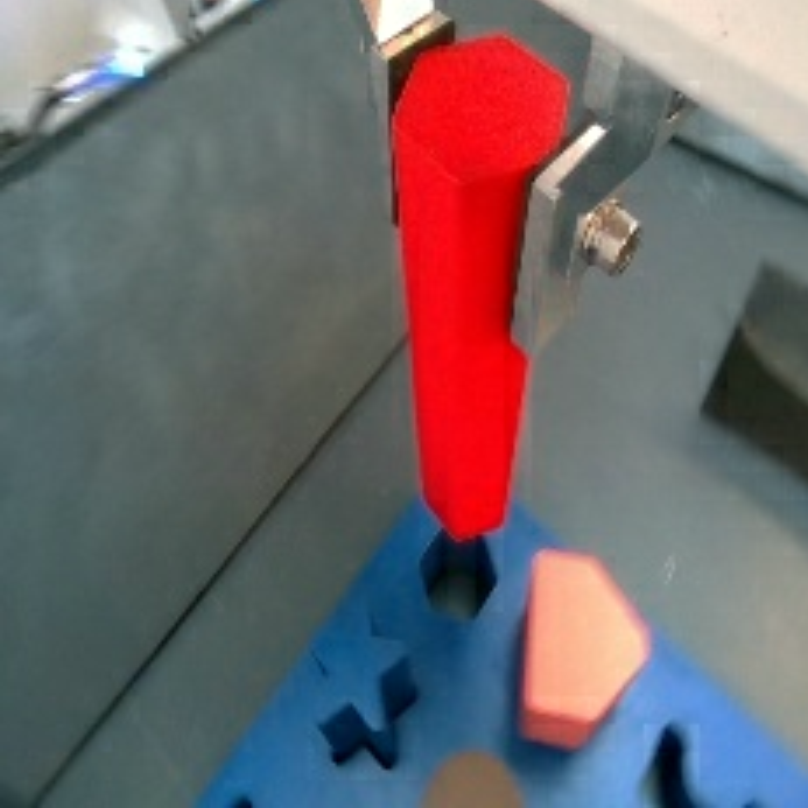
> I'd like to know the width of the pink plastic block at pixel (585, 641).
About 5.2 cm.
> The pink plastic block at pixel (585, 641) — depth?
About 23.4 cm.
